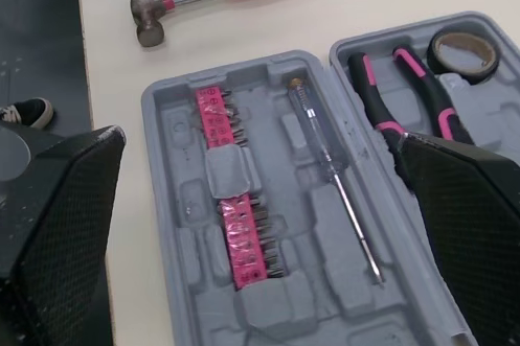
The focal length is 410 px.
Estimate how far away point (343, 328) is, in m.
0.20
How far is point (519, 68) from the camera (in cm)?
26.3
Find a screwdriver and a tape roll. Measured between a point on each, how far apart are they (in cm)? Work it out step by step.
Screwdriver: at (299, 97), depth ≈ 26.7 cm
Tape roll: at (467, 52), depth ≈ 28.0 cm
Offset across the image ≈ 12.2 cm
Depth offset = 28.0 − 26.7 = 1.3 cm
Distance = √(offset across the image² + depth offset²) = √(12.2² + 1.3²) = 12.3 cm
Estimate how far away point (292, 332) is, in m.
0.20
